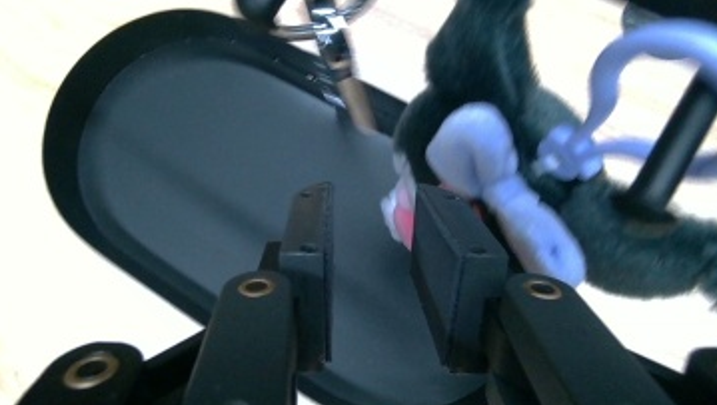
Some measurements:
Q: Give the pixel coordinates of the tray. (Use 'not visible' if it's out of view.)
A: 66,136
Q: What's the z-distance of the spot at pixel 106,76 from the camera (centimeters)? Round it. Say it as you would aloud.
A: Twenty-seven centimetres.
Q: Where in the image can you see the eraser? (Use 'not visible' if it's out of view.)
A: not visible
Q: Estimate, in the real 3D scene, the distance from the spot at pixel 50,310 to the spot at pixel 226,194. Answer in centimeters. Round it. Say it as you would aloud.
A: Thirteen centimetres.
